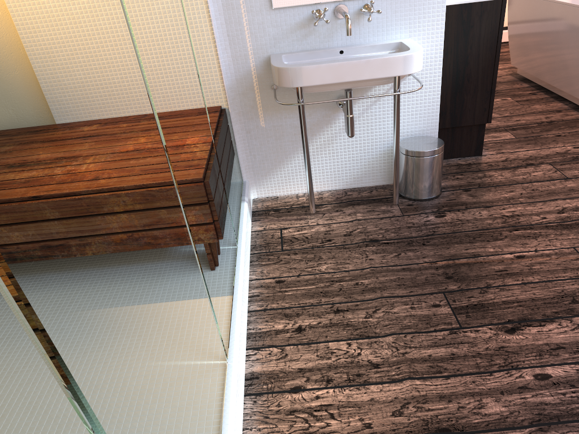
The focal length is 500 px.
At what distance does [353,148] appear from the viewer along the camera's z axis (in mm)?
2639

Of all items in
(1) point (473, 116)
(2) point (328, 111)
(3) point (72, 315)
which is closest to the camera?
(3) point (72, 315)

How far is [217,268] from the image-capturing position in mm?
1555

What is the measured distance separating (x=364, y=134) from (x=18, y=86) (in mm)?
2211

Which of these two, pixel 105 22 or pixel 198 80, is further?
pixel 198 80

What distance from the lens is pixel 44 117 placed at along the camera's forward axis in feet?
1.88

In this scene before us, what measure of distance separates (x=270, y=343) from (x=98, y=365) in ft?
3.89

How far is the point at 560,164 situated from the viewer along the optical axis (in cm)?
276

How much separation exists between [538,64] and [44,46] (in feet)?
13.4

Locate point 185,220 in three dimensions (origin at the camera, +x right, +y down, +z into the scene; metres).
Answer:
(-0.25, -0.04, 1.20)

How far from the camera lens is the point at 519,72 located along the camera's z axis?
4287mm

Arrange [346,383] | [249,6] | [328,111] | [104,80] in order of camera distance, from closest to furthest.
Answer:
[104,80] → [346,383] → [249,6] → [328,111]

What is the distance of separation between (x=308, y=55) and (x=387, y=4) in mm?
415

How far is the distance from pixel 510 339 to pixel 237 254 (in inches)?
42.0

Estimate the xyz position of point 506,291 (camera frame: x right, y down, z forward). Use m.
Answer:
(0.82, 0.20, 1.88)

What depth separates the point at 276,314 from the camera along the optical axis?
6.27 feet

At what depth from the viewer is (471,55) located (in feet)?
8.64

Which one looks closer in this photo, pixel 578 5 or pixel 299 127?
pixel 299 127

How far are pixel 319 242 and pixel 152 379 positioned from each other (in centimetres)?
154

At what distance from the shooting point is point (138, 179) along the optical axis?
89cm

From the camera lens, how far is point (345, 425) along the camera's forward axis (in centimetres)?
147

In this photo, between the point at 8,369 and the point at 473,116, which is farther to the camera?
the point at 473,116

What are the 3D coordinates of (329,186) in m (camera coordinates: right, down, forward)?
(0.22, -0.28, 2.76)
